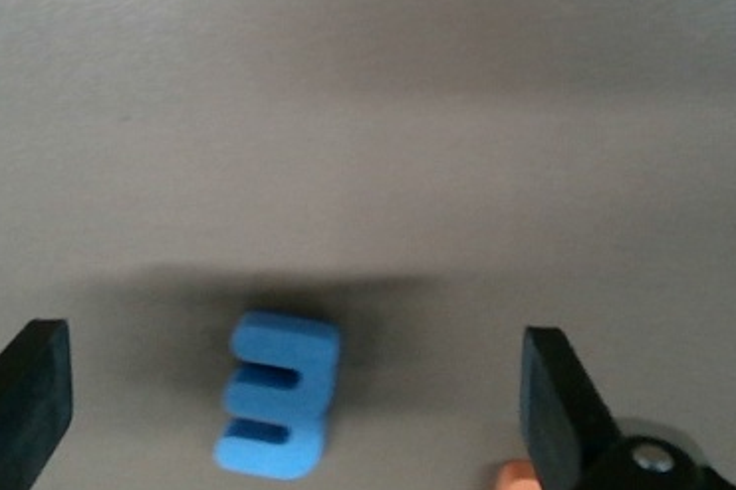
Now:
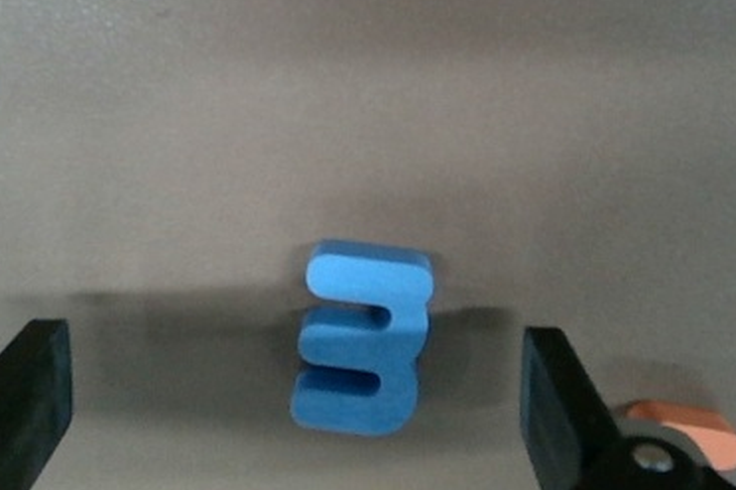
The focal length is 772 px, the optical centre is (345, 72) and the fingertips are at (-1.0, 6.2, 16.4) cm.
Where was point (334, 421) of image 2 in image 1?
[252, 466]
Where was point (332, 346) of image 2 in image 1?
[252, 401]
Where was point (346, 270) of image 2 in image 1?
[265, 339]
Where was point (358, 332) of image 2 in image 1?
[273, 390]
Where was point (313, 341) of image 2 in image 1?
[237, 396]
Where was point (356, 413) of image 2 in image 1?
[270, 460]
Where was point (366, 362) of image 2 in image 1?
[279, 416]
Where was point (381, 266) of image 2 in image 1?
[295, 337]
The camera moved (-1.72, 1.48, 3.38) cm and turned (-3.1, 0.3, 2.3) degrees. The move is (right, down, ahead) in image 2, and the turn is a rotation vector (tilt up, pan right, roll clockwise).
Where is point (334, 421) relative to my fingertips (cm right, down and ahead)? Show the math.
In image 1: (252, 466)
Lens distortion: small
Corrected for the turn = (252, 466) rotated by (3.1, -0.3, -2.3) degrees = (265, 418)
Disparity in x = 265 - 334 = -69 px
Pixels from centre = 265 - 345 = -80 px
Depth = (focal length × move right - pixels from centre × move ahead) / disparity = (772 × (-1.72) - (-80) × 3.38) / (-69) = (-1327.84 - (-270.4)) / (-69) = -1057.44 / (-69) = 15.3 cm
Right of the camera = (x - centre x) × depth / focal length = (334 - 345) × 15.3 / 772 = -0.2 cm
Down from the camera = (y - centre y) × depth / focal length = (421 - 72) × 15.3 / 772 = 6.9 cm
Offset = (right, down, depth) - fingertips = (-0.2, 6.9, 15.3) - (-1.0, 6.2, 16.4) = (0.8, 0.7, -1.1) cm
Between the fingers? yes
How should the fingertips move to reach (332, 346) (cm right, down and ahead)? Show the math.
In image 1: (252, 401)
Lens distortion: small
Corrected for the turn = (252, 401) rotated by (3.1, -0.3, -2.3) degrees = (262, 356)
Disparity in x = 262 - 332 = -70 px
Pixels from centre = 262 - 345 = -83 px
Depth = (focal length × move right - pixels from centre × move ahead) / disparity = (772 × (-1.72) - (-83) × 3.38) / (-70) = (-1327.84 - (-280.54)) / (-70) = -1047.3 / (-70) = 15.0 cm
Right of the camera = (x - centre x) × depth / focal length = (332 - 345) × 15.0 / 772 = -0.3 cm
Down from the camera = (y - centre y) × depth / focal length = (346 - 72) × 15.0 / 772 = 5.3 cm
Offset = (right, down, depth) - fingertips = (-0.3, 5.3, 15.0) - (-1.0, 6.2, 16.4) = (0.7, -0.9, -1.4) cm
Between the fingers? yes
